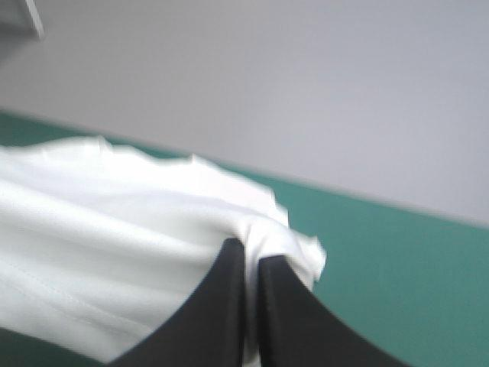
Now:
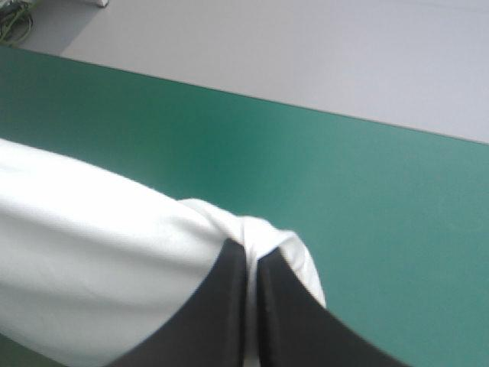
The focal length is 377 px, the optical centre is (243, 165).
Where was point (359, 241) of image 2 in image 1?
hidden
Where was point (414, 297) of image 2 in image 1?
out of view
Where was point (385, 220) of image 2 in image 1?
hidden
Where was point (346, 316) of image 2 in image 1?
out of view
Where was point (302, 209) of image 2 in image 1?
hidden
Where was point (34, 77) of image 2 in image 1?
out of view
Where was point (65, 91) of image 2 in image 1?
out of view
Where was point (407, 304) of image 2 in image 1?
out of view
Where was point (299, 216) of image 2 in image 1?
hidden
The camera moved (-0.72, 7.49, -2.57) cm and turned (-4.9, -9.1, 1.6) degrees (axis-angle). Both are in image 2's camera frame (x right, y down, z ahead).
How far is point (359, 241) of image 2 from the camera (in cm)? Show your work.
Match in image 1: hidden, so can't triangulate
Depth by eye ≈ 51.1 cm
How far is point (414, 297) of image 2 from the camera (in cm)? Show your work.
Match in image 1: out of view, so can't triangulate
Depth by eye ≈ 46.6 cm
